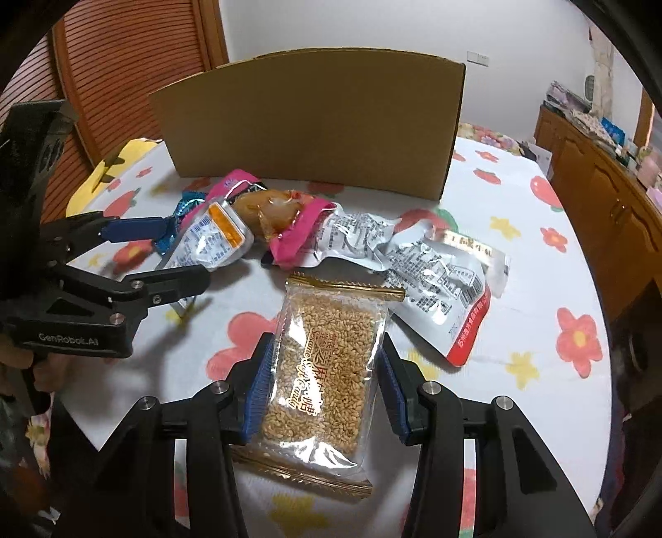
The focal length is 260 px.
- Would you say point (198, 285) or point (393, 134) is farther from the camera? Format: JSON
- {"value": "point (393, 134)"}
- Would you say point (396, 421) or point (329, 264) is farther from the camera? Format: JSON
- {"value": "point (329, 264)"}
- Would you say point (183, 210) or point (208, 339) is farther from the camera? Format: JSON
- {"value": "point (183, 210)"}
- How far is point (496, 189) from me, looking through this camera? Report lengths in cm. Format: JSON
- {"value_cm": 19.4}
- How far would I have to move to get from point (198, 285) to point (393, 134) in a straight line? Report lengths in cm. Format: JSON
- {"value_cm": 15.4}
